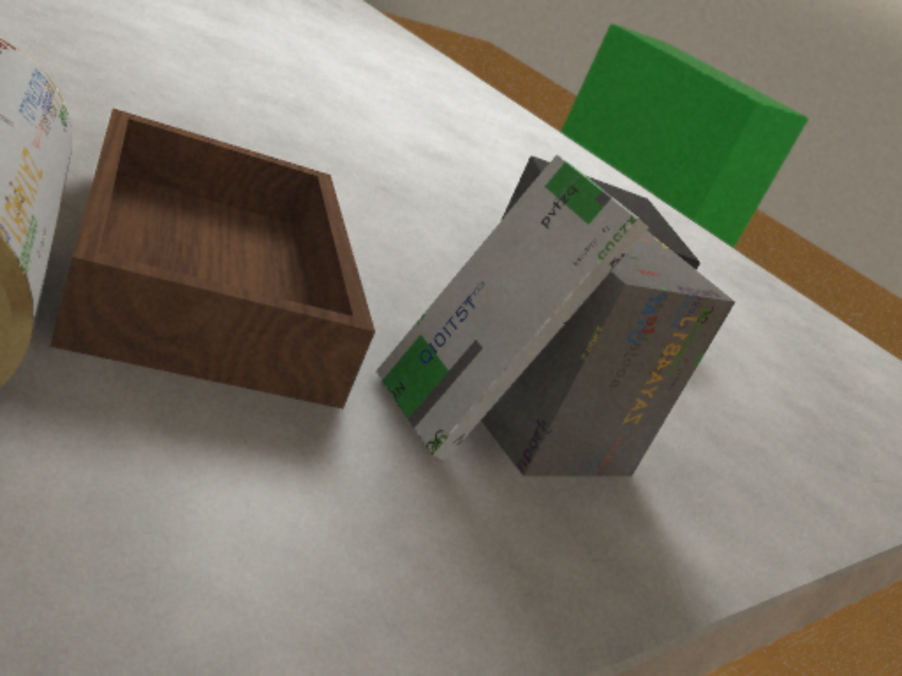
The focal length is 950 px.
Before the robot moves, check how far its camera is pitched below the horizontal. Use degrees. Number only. 24
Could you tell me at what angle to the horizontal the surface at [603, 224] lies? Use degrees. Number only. 70
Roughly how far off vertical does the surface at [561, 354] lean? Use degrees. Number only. 0
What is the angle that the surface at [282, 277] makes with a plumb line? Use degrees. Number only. 90
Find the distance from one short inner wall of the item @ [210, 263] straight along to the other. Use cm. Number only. 12.1
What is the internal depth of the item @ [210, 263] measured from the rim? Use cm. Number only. 2.4
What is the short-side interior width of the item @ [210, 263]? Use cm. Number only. 7.8
